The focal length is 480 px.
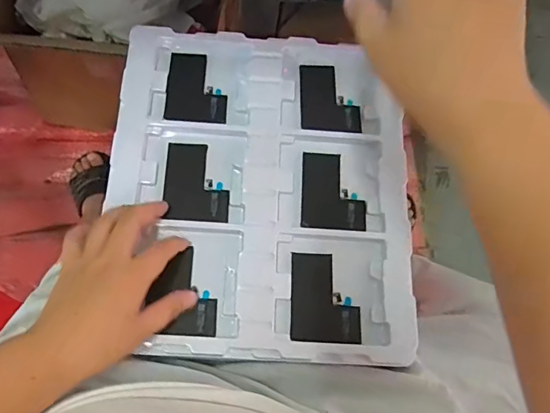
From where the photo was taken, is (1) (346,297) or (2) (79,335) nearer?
(2) (79,335)

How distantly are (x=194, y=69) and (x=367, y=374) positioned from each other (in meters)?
0.334

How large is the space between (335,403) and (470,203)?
23.9cm

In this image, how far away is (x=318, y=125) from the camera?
1.559 ft

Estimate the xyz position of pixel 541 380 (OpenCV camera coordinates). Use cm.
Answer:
(12.2, 8.0, 22.3)

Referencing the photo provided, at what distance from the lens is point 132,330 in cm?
35.2

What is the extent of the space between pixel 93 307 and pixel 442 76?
0.884 ft

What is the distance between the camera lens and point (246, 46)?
0.485m

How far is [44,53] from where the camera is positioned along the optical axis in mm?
832

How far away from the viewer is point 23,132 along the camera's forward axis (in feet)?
3.212

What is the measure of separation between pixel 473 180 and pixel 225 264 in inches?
9.32

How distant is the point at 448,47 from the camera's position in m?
0.228

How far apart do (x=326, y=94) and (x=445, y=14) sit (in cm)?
27.0

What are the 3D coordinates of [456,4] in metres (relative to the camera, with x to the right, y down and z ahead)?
(0.082, -0.091, 0.218)

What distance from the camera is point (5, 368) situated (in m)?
0.291

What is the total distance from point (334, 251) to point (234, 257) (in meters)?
0.092

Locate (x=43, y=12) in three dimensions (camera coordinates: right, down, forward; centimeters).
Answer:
(-38.6, -32.4, 77.6)

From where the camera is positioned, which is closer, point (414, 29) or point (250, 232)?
point (414, 29)

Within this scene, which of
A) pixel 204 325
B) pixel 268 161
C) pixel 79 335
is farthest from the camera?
pixel 268 161

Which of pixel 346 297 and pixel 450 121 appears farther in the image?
pixel 346 297

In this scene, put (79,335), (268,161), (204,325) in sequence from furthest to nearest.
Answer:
(268,161)
(204,325)
(79,335)

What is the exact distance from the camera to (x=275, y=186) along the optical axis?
446 millimetres

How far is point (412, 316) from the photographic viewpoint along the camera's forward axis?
41.4 cm
